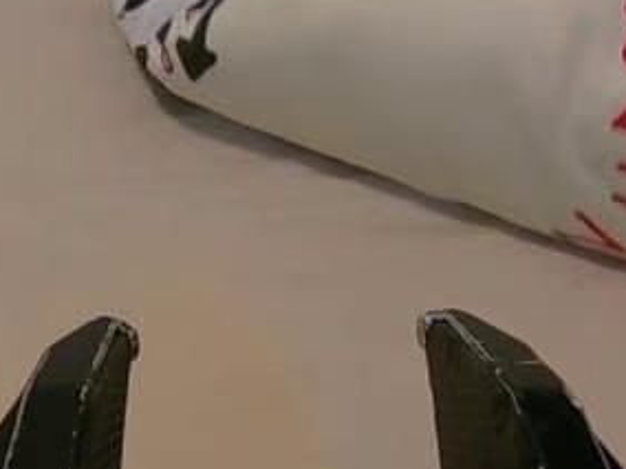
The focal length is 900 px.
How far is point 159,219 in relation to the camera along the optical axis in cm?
38.6

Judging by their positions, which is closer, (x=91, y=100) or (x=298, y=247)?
(x=298, y=247)

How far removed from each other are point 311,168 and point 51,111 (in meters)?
0.145

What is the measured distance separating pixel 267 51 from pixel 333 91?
0.112ft

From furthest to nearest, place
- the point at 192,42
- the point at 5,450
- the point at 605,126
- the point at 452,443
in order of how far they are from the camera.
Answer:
the point at 192,42, the point at 605,126, the point at 452,443, the point at 5,450

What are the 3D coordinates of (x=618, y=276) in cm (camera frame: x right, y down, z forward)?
(10.8, 1.5, 33.8)

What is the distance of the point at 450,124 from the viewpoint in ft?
1.166

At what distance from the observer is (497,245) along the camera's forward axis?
35.2 cm

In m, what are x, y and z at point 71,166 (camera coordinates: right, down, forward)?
(-0.113, -0.032, 0.418)

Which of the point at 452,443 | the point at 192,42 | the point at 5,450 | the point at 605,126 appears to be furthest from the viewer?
the point at 192,42

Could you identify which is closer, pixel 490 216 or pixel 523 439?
pixel 523 439

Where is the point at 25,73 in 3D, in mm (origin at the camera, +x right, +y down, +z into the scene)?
(-152, -85, 471)

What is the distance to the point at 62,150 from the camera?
0.426 metres

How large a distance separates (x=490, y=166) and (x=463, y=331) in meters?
0.258

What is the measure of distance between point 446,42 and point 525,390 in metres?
0.276

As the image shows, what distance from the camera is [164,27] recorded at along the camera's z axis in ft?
1.344

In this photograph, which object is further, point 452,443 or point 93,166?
point 93,166

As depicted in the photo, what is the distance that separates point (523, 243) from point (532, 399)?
0.273 meters

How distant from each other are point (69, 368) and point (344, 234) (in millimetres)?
278

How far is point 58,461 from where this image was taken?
77 mm

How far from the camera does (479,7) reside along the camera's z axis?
13.41 inches

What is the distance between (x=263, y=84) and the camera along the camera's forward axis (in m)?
0.393

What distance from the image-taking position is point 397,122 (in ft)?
1.204
